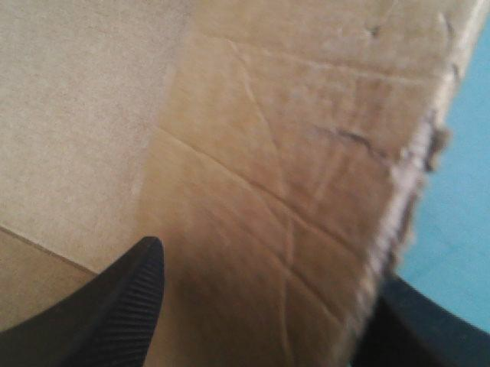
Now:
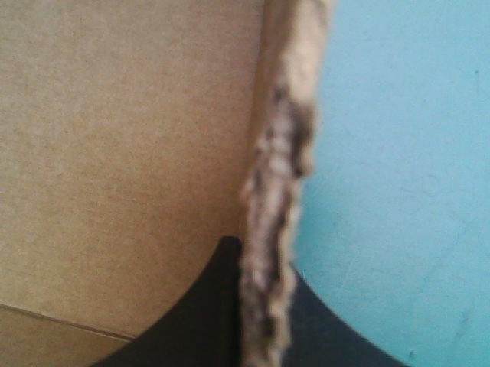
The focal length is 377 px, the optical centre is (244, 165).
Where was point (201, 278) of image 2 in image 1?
on the gripper
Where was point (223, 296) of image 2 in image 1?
on the gripper
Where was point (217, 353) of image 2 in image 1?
on the gripper
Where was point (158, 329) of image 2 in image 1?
on the gripper
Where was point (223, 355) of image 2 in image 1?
on the gripper
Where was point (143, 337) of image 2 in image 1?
on the gripper
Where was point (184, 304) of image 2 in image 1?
on the gripper
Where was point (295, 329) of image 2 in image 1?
on the gripper
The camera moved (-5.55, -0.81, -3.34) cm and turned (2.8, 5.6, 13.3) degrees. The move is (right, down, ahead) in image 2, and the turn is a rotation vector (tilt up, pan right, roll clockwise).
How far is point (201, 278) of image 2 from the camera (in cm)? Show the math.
In image 1: it moves with the camera, so can't triangulate
Depth by eye ≈ 9.2 cm
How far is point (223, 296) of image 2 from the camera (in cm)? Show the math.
In image 1: it moves with the camera, so can't triangulate
Depth by eye ≈ 8.4 cm
